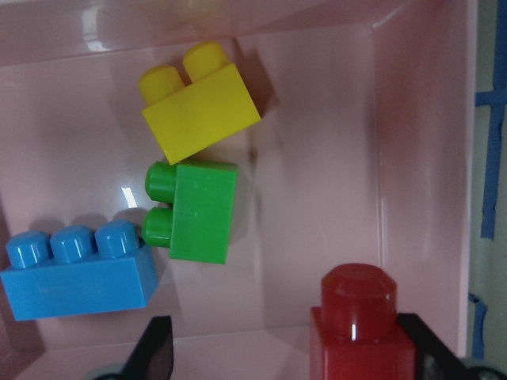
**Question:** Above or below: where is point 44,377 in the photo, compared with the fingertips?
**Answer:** below

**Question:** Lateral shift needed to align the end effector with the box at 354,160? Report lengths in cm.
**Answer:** right by 5.6 cm

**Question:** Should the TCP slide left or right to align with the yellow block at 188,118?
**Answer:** left

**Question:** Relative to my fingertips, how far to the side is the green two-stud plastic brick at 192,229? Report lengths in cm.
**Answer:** left by 5.2 cm

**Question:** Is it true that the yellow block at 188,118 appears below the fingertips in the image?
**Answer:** no

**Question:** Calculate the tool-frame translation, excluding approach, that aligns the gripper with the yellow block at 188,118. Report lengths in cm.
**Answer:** left by 5.2 cm, then up by 9.4 cm

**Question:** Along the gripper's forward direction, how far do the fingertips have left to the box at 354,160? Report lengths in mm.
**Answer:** 104 mm

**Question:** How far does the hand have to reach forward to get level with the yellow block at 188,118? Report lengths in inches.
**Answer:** 2.6 in

